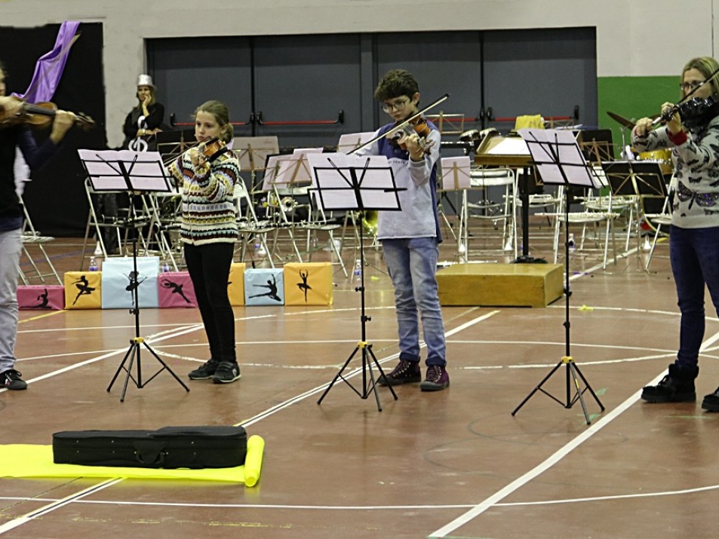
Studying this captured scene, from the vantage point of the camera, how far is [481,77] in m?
19.3

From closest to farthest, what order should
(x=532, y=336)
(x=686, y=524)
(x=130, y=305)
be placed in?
(x=686, y=524), (x=532, y=336), (x=130, y=305)

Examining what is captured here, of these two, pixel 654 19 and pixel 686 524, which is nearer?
pixel 686 524

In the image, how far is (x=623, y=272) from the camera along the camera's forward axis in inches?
486

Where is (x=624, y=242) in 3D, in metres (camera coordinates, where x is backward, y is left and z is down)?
(-15.59, -3.37, -0.35)

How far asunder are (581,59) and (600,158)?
15.0 ft

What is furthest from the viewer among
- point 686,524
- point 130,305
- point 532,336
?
point 130,305

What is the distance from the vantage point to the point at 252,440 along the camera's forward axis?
5.09 metres

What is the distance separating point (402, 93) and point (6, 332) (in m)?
2.57

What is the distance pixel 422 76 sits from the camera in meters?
19.4

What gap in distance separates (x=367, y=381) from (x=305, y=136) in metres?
13.4

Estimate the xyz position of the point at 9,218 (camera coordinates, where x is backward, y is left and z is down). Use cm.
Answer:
(-661, 190, -28)

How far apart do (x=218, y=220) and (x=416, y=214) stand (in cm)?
112

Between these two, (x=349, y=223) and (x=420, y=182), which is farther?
(x=349, y=223)

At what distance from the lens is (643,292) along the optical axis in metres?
10.6

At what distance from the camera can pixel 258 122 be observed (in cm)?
1972

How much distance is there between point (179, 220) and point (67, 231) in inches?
265

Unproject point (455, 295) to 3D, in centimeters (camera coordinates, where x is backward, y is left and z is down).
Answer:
(-999, -78, 22)

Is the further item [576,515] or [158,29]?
[158,29]

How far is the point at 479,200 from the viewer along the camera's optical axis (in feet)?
64.2

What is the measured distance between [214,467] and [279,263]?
29.8 ft

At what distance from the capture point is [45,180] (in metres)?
19.2

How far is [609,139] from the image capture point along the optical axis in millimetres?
15265
